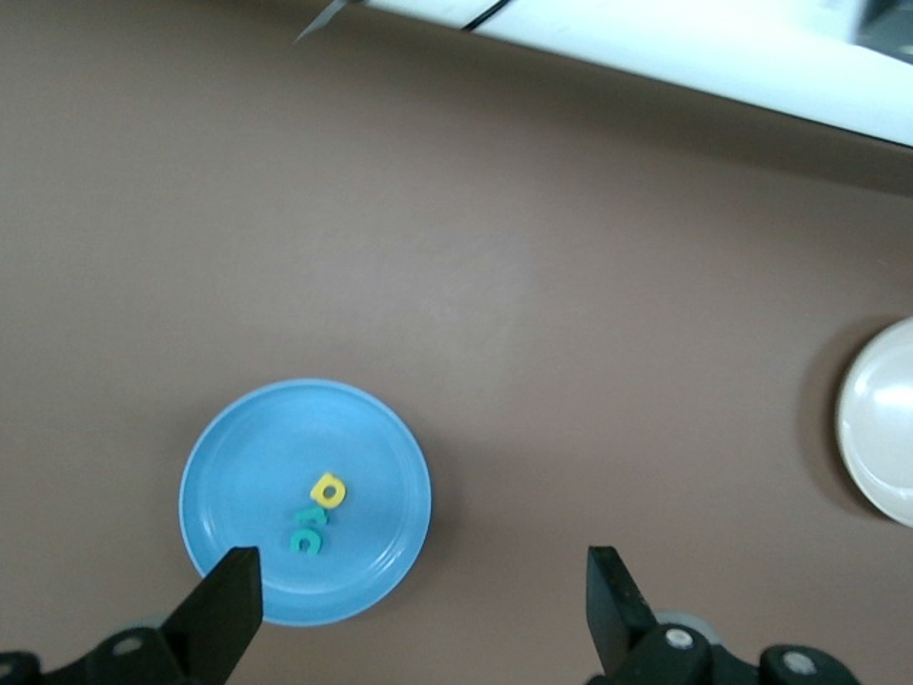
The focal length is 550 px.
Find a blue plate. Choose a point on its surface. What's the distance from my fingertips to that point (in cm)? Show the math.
Where the fingertips would meet: pixel (426, 558), depth ≈ 16.4 cm
Blue plate: pixel (258, 463), depth ≈ 45.3 cm
Ahead = object depth - fingertip depth = 45.3 - 16.4 = 28.9 cm
Right of the fingertips ≈ -15.6 cm
Down from the fingertips ≈ 3.2 cm
Distance = √(ahead² + right² + down²) = √(28.9² + (-15.6)² + 3.2²) = 33.0 cm
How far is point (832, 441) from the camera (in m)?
0.52
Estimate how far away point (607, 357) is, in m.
0.49
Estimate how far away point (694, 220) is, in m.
0.51
